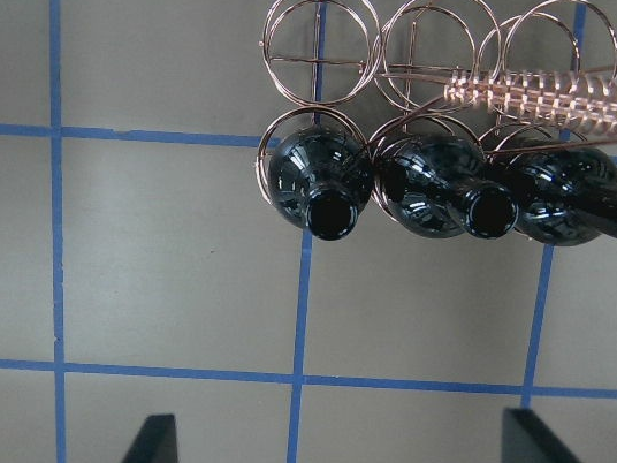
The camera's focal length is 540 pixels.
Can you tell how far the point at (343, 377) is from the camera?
555 mm

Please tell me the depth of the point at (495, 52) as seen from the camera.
497 mm

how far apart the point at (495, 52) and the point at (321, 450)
435 mm

